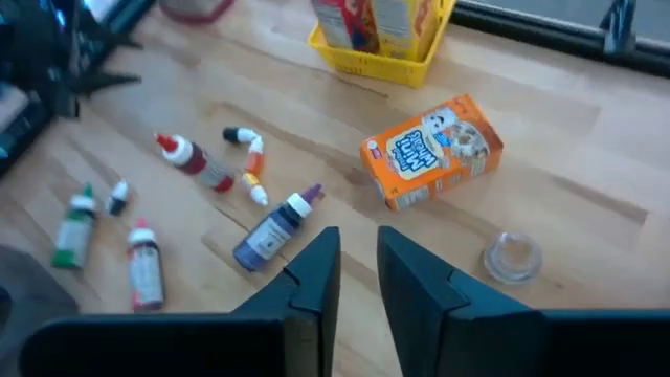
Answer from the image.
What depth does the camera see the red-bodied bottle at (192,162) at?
~37.0 cm.
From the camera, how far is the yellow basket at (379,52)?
~40.8 cm.
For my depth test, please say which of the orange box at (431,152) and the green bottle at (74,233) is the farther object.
The green bottle.
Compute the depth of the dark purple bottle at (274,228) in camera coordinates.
~36.1 cm.
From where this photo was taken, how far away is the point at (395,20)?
~33.7 cm.
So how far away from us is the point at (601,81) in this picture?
~35.2 cm.
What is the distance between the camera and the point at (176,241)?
~43.0 cm.
